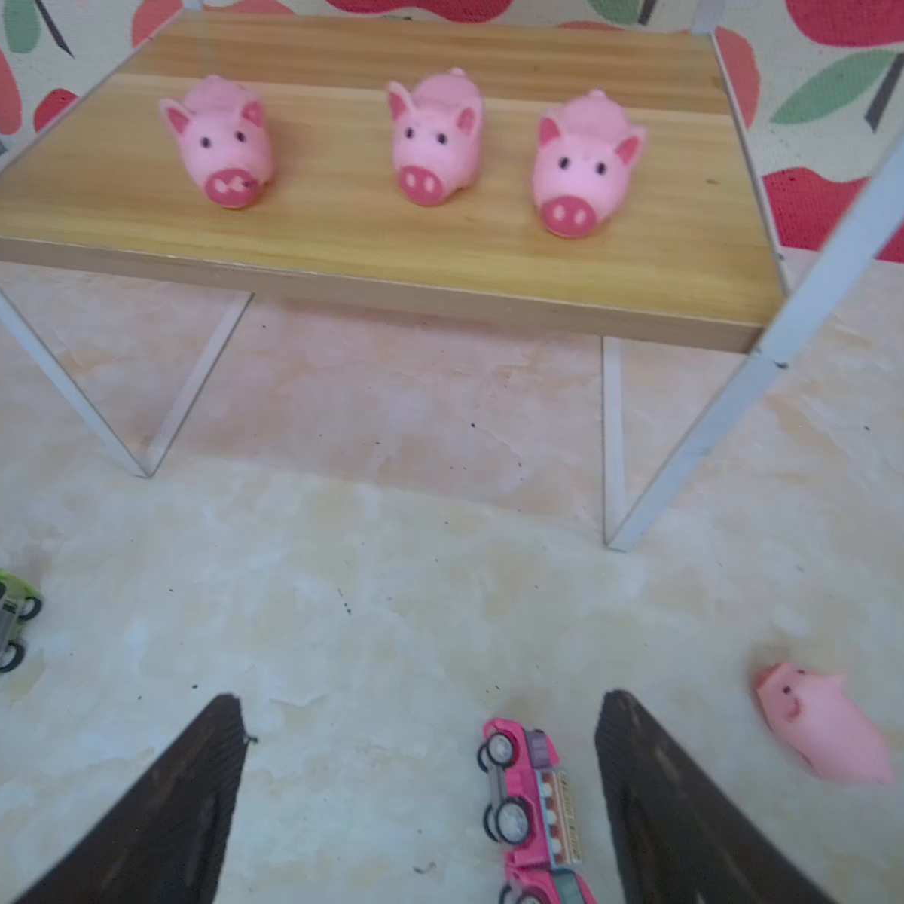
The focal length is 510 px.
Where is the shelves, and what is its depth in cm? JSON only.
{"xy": [355, 234], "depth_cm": 18.1}
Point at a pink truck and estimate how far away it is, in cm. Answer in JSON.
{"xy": [523, 789], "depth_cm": 20.1}
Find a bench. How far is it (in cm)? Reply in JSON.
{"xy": [369, 281], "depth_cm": 16.8}
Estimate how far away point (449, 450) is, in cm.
32.1
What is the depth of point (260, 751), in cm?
23.4
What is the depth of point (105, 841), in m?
0.065
